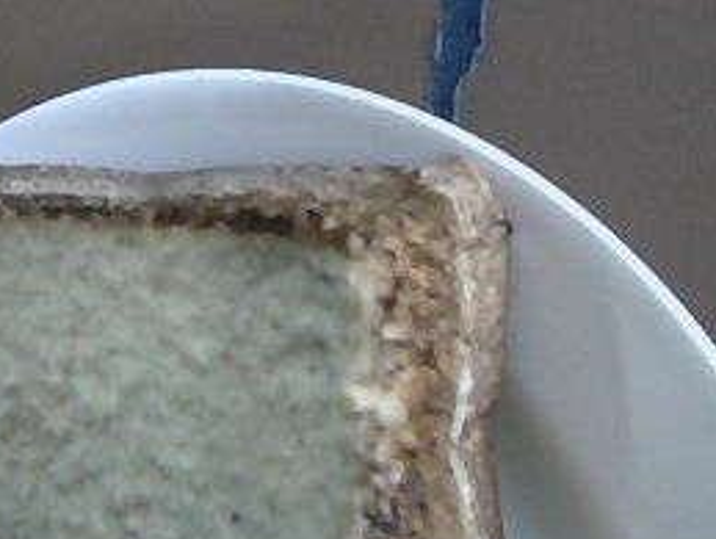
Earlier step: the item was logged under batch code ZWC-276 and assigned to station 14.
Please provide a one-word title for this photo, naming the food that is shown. Bread
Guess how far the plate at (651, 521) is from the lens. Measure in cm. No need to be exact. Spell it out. Nineteen centimetres.
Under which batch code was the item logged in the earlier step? ZWC-276
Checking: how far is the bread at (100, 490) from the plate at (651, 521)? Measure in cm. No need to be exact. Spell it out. Eight centimetres.
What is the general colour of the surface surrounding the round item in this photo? Greyish brown
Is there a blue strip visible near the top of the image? Yes, there is.
